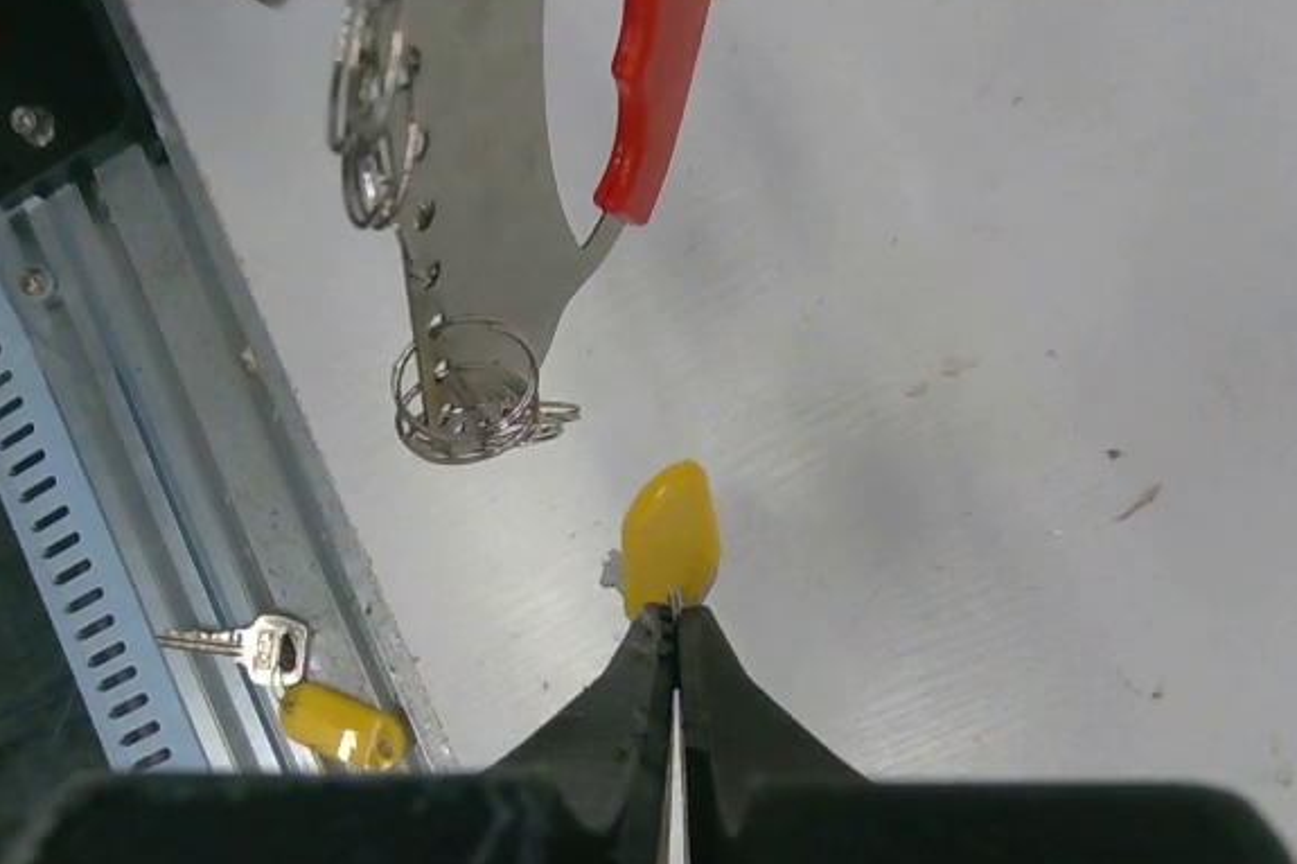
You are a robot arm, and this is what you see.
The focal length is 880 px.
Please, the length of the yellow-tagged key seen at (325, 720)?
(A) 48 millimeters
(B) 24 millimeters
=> (A)
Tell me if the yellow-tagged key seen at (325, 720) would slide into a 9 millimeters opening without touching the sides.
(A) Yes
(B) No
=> (B)
